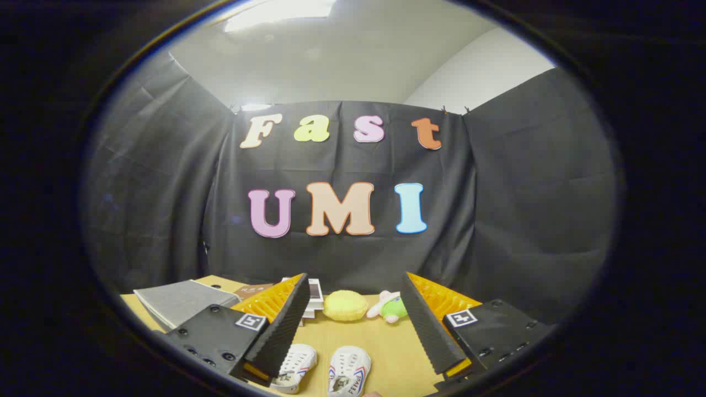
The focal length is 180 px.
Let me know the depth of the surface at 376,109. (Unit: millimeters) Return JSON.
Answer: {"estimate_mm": 1149}
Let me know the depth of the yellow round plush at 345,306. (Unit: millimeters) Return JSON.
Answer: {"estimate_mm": 516}
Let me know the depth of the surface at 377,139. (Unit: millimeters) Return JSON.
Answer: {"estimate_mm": 1089}
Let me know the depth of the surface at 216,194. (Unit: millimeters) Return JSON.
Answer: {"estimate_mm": 940}
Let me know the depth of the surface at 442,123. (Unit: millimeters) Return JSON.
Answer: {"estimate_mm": 1131}
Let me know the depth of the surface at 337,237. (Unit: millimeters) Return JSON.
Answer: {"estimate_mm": 961}
